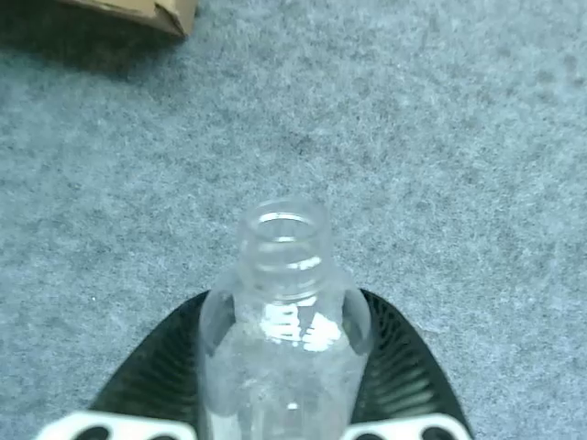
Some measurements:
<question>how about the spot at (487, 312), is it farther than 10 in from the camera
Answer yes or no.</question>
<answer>no</answer>
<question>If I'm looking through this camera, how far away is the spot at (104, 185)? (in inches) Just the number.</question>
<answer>6.9</answer>
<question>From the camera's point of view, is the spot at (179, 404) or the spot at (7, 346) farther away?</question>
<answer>spot at (7, 346)</answer>
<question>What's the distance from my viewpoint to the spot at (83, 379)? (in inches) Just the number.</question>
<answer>7.6</answer>
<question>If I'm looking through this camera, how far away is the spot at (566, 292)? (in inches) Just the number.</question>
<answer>8.2</answer>
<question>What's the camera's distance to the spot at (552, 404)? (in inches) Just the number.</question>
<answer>8.8</answer>
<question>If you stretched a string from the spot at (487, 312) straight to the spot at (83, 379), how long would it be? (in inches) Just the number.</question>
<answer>7.7</answer>
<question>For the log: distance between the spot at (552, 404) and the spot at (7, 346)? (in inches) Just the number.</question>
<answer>10.8</answer>
